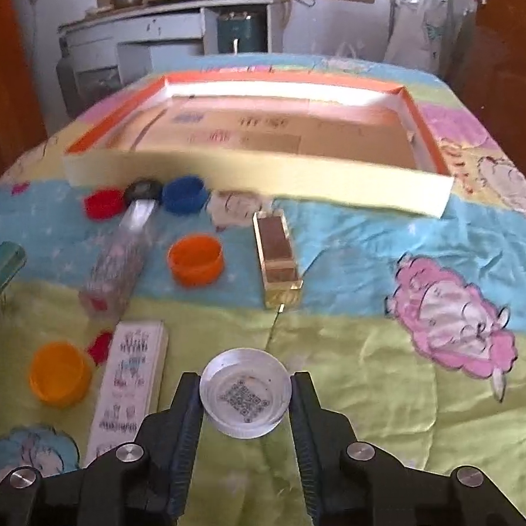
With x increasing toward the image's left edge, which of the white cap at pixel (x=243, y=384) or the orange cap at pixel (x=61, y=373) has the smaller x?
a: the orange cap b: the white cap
b: the white cap
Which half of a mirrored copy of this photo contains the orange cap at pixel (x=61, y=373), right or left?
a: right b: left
a: right
